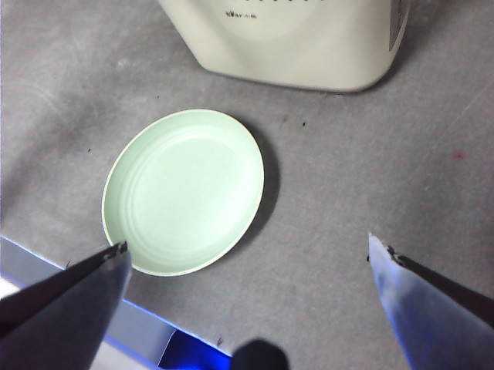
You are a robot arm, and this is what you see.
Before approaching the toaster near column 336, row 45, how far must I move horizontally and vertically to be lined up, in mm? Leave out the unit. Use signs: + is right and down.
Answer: 76, -75
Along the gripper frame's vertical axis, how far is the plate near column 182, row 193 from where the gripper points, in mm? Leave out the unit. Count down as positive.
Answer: 83
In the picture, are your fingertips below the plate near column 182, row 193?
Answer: yes
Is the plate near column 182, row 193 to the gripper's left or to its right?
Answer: left
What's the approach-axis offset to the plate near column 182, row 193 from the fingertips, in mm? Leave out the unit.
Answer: 255
